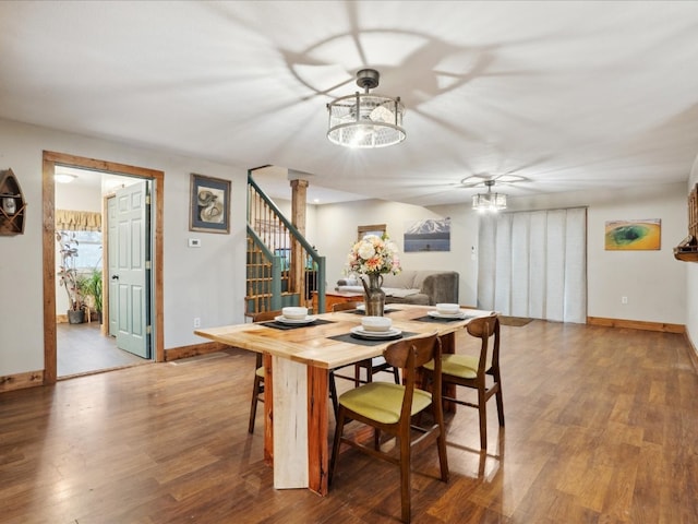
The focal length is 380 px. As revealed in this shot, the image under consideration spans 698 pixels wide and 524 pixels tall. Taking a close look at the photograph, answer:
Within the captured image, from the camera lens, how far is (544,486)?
1.94 metres

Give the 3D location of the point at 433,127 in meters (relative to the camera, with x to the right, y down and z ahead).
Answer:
(0.75, -1.20, 3.41)

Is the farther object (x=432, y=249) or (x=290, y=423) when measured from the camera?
(x=432, y=249)

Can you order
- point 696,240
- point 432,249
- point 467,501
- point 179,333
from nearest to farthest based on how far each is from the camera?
point 467,501
point 696,240
point 179,333
point 432,249

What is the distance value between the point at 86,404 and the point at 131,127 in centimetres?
235

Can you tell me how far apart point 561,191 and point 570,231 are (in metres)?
0.77

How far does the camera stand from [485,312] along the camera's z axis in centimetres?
303

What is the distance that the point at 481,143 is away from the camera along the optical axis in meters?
3.88

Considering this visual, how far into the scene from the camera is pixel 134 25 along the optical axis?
1925 millimetres

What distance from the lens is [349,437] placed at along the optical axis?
2.49m

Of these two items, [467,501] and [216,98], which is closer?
[467,501]

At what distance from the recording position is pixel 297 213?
6066 millimetres

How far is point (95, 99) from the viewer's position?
2.83m

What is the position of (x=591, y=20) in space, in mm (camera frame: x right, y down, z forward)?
(1190, -1185, 1876)

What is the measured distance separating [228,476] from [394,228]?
24.7ft

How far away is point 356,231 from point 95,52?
7680 millimetres

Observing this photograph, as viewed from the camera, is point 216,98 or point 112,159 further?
point 112,159

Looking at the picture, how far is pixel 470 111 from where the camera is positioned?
120 inches

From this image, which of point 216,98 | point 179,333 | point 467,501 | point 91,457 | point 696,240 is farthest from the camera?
point 179,333

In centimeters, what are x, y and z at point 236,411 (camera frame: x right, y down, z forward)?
(-85, 112, 287)

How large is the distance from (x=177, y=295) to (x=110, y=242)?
157 cm

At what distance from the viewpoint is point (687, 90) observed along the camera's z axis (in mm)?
2619

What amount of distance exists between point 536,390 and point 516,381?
251 mm
